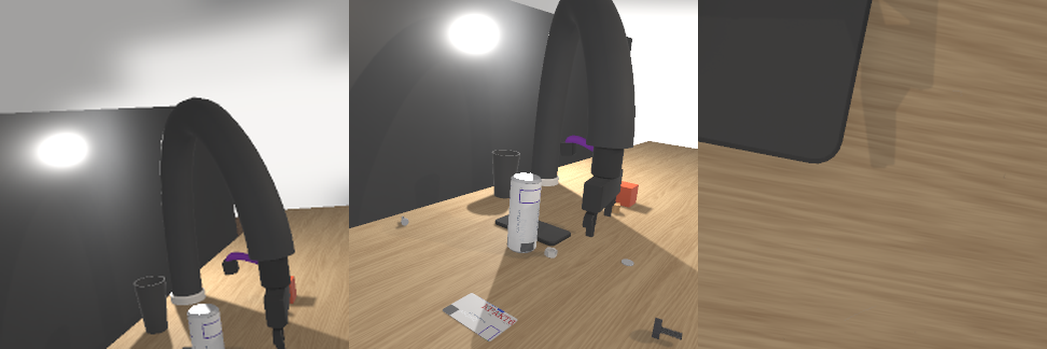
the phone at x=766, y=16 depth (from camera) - 0.14m
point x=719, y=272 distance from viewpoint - 0.16m
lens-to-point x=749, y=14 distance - 0.14m
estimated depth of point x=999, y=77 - 0.17m
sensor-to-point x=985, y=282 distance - 0.18m
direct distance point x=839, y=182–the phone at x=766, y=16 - 0.07m
